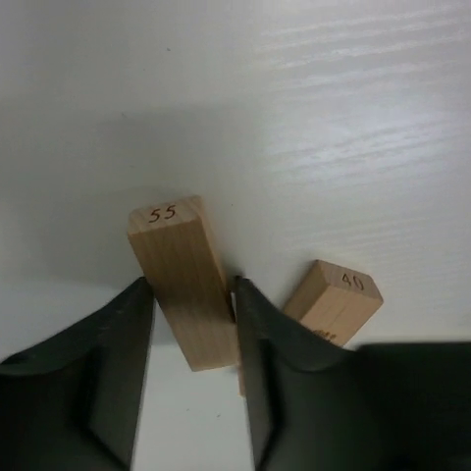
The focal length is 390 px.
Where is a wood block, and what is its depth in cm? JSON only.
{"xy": [170, 235], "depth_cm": 12.0}
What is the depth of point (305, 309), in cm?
14.5
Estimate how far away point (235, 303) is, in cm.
14.6
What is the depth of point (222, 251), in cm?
14.1
